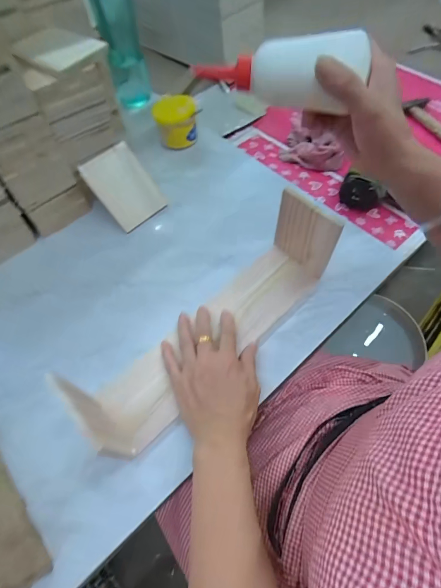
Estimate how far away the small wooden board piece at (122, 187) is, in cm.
53.3
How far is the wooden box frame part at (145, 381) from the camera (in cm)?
40.2
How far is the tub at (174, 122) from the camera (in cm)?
61.5
